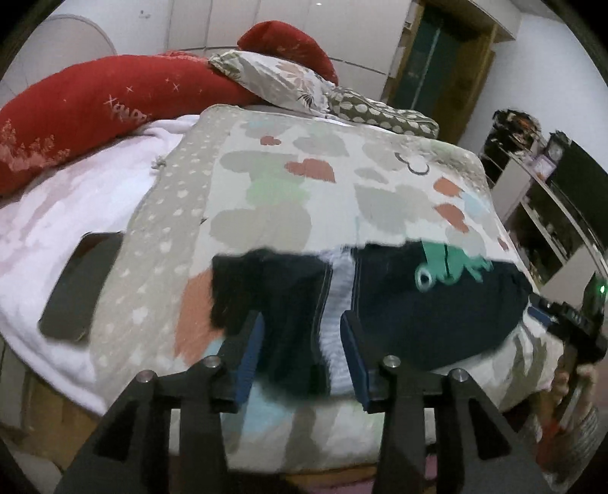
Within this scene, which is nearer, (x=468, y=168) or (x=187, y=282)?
(x=187, y=282)

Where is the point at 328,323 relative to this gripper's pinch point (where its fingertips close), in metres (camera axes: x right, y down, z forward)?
(0.024, 0.025, 0.070)

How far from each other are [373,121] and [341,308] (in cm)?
71.3

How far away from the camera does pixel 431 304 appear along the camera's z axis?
0.23m

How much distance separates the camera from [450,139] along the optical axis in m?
2.15

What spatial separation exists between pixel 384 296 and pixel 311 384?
0.12 meters

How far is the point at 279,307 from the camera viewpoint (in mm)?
193

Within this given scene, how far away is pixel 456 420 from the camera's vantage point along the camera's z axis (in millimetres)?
45

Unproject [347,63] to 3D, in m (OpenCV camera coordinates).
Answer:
(0.399, -1.693, 1.511)

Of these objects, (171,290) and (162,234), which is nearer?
(171,290)

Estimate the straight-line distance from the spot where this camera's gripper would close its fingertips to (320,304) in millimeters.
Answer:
75

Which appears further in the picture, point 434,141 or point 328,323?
point 434,141

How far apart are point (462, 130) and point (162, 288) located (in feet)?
10.52

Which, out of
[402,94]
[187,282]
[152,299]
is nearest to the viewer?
[152,299]

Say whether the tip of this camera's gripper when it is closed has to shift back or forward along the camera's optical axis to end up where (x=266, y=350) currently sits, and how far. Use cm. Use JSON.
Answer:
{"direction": "forward", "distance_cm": 4.9}

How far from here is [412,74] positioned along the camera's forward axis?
2.04m

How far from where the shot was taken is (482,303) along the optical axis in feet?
0.78

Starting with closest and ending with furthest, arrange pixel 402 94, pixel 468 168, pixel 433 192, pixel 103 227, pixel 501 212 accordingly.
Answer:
pixel 103 227 < pixel 433 192 < pixel 468 168 < pixel 501 212 < pixel 402 94

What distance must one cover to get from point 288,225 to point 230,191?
0.341 feet

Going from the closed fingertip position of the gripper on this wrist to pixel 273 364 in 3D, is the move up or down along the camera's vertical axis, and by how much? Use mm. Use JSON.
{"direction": "down", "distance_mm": 54}

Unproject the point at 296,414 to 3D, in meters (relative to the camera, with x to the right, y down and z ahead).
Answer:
(-0.004, 0.128, 0.157)

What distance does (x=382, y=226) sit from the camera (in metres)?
0.33

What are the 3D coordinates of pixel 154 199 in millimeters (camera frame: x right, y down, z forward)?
(-206, -79, 273)

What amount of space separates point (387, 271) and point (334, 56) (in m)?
2.14

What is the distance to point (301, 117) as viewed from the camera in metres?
0.60

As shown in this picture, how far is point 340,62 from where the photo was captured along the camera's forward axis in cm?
151.1

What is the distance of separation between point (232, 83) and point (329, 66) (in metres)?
0.52
